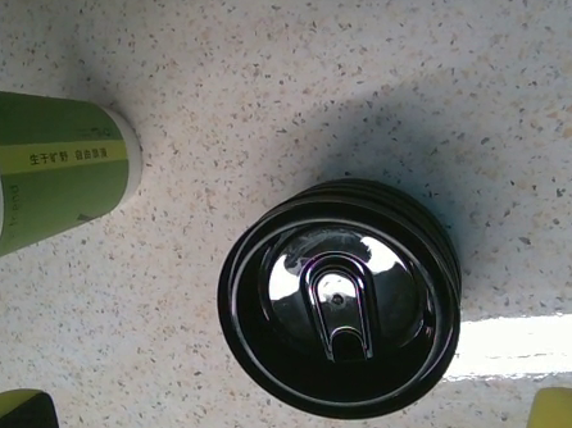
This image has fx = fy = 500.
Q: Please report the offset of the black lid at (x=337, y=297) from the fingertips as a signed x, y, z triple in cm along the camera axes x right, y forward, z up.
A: 2.1, 10.5, 0.7
